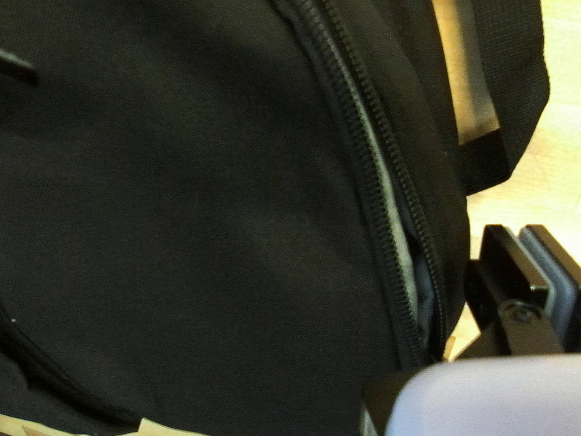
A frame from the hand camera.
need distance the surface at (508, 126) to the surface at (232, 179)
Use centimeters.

Roughly 13.2 cm.

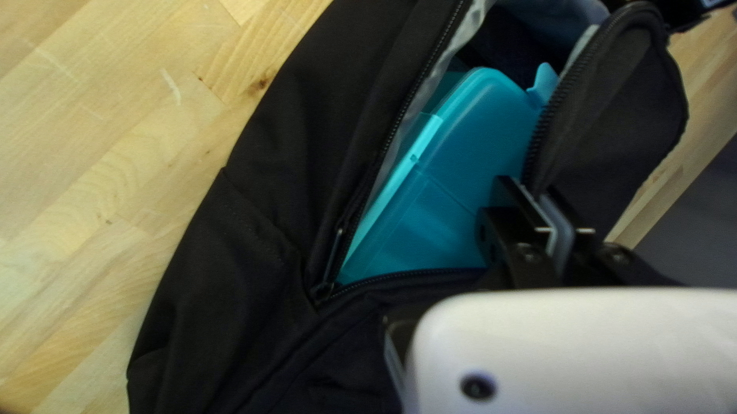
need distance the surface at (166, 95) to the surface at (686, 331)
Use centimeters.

Roughly 25.5 cm.

